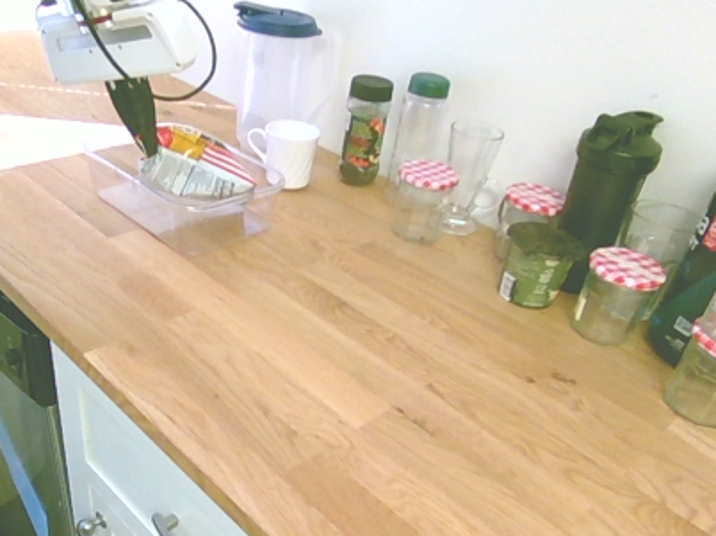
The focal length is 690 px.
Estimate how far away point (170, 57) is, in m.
0.75
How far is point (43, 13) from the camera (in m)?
0.81
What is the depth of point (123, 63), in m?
0.79
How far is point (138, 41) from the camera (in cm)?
76.1
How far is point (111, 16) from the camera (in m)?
0.76
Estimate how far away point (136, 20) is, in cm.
74.5
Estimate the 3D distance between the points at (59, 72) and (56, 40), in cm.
3.7
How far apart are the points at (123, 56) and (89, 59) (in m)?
0.05
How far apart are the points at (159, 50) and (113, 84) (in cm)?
9.4
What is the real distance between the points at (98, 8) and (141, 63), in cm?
6.9
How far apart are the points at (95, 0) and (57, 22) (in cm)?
8.9
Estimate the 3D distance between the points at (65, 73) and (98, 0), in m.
0.13
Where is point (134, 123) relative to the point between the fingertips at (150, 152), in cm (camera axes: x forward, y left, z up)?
-3.0, 1.4, 2.6
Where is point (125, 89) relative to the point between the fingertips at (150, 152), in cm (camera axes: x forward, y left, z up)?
-5.5, 1.9, 5.7
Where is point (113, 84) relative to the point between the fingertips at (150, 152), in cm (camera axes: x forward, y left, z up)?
-5.1, 3.5, 6.5
